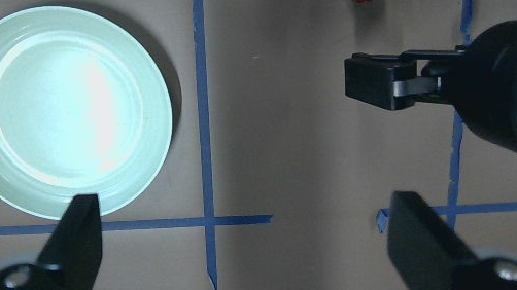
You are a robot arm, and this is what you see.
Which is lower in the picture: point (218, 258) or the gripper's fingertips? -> point (218, 258)
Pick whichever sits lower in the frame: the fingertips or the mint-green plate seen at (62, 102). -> the fingertips
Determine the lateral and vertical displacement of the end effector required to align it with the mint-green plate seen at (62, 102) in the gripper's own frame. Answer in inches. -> left: 6.1; down: 1.2
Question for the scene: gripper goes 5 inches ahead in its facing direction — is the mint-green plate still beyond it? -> yes
